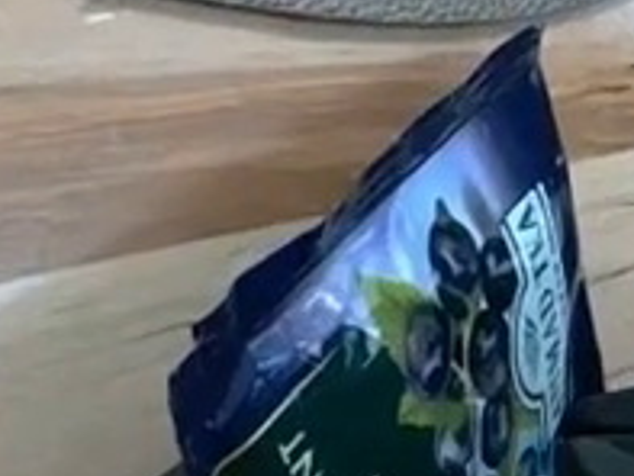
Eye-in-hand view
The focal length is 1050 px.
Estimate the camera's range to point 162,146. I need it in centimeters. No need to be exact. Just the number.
10

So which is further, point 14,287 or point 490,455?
point 490,455

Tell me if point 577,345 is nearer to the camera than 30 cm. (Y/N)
Y

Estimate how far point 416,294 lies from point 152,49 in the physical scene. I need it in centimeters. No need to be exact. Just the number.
4

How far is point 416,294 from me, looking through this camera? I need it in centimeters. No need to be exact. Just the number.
11

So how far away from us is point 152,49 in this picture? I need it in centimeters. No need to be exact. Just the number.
10

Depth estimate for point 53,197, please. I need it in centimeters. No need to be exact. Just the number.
9

